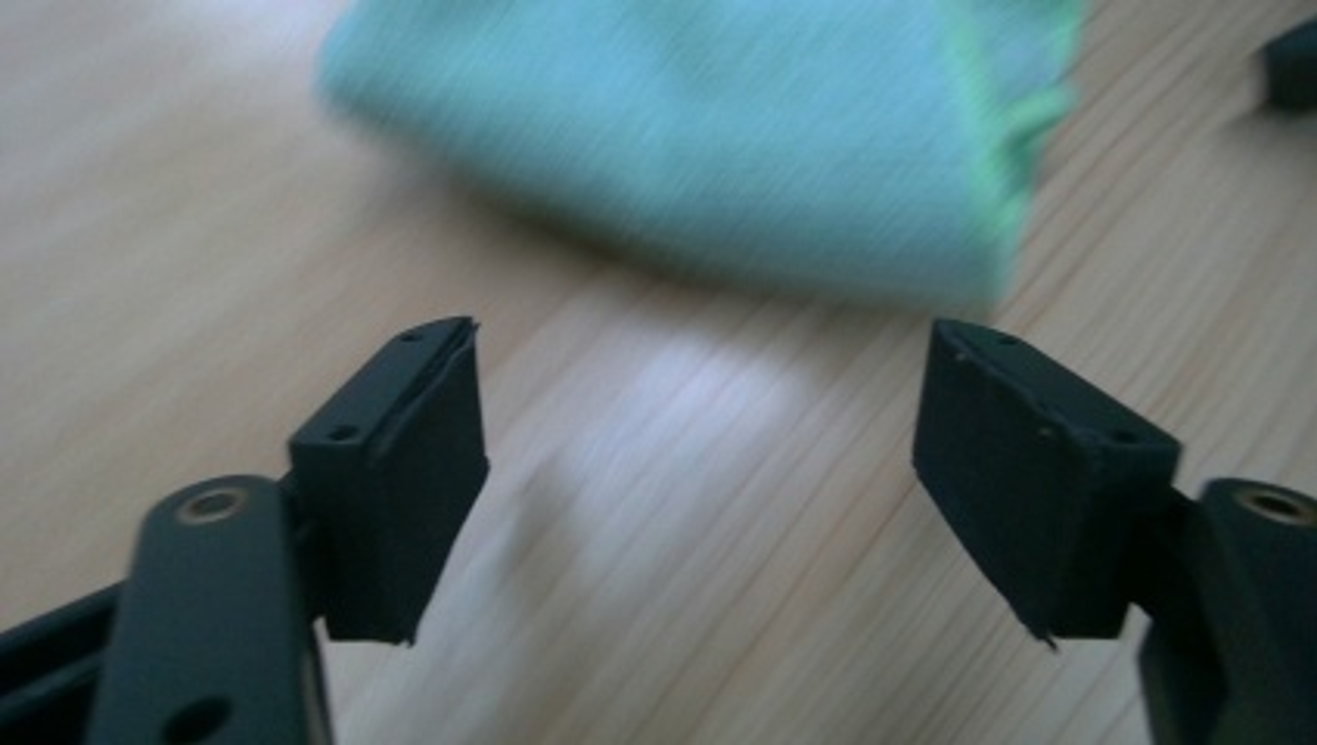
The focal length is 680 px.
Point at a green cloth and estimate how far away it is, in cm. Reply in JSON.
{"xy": [787, 144], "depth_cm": 12.2}
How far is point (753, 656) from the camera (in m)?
0.114
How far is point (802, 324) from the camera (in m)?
0.139
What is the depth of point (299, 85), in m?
0.171
